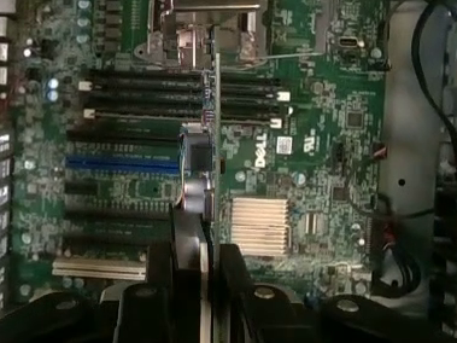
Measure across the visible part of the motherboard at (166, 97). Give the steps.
Physical size ≈ 28.8 cm
Edge pixels: (10, 100), (384, 95)
Apparent size = √((384 − 10)² + (100 − 95)²) = 374 px
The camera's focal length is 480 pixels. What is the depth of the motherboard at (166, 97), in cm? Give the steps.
Distance from the camera = focal length × physical size / apparent size = 480 × 28.8 / 374 = 37.0 cm
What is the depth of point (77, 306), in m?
0.099
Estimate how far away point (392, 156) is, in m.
0.374
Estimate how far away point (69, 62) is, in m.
0.368
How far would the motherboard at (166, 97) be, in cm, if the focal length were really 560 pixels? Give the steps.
Distance from the camera = focal length × physical size / apparent size = 560 × 28.8 / 374 = 43.1 cm
